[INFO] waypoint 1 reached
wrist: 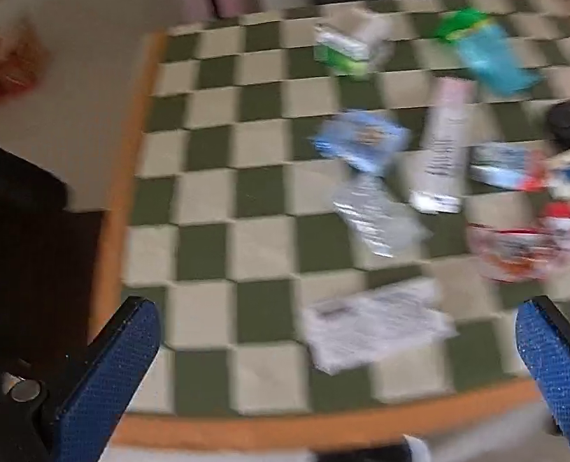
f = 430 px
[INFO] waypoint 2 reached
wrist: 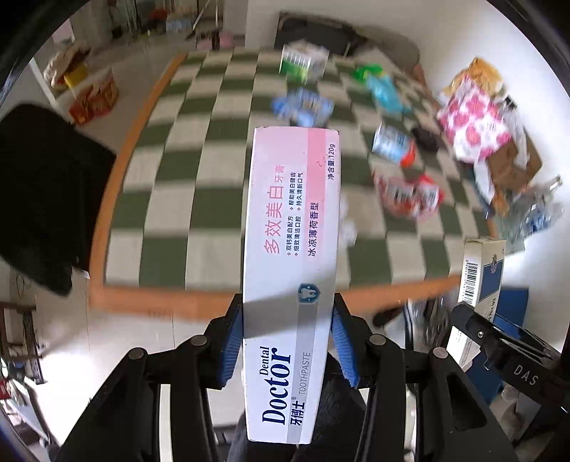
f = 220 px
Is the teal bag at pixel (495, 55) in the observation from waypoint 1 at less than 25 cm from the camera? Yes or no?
No.
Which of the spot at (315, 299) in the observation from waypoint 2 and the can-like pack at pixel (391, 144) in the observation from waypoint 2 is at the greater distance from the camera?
Of the two, the spot at (315, 299) in the observation from waypoint 2 and the can-like pack at pixel (391, 144) in the observation from waypoint 2, the farther is the can-like pack at pixel (391, 144) in the observation from waypoint 2.
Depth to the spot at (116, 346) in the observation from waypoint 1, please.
The spot at (116, 346) in the observation from waypoint 1 is at a depth of 10.1 cm.
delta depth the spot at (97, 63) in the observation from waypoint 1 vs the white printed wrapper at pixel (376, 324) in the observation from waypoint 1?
The extra depth of the spot at (97, 63) in the observation from waypoint 1 over the white printed wrapper at pixel (376, 324) in the observation from waypoint 1 is 136.7 cm.
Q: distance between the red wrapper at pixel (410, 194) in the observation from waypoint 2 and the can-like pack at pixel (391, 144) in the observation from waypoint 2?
The straight-line distance between the red wrapper at pixel (410, 194) in the observation from waypoint 2 and the can-like pack at pixel (391, 144) in the observation from waypoint 2 is 10.5 cm.
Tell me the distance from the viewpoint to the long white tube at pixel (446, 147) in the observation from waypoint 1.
The depth at the long white tube at pixel (446, 147) in the observation from waypoint 1 is 52.7 cm.
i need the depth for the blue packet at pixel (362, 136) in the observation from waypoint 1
The estimated depth of the blue packet at pixel (362, 136) in the observation from waypoint 1 from the camera is 54.4 cm.
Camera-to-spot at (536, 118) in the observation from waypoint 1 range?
The camera's distance to the spot at (536, 118) in the observation from waypoint 1 comes out to 55.2 cm.
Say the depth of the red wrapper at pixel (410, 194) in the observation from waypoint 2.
The depth at the red wrapper at pixel (410, 194) in the observation from waypoint 2 is 36.8 cm.
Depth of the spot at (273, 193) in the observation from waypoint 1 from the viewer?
The depth of the spot at (273, 193) in the observation from waypoint 1 is 55.6 cm.
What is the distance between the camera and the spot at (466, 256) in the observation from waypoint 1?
The image puts the spot at (466, 256) in the observation from waypoint 1 at a depth of 48.4 cm.
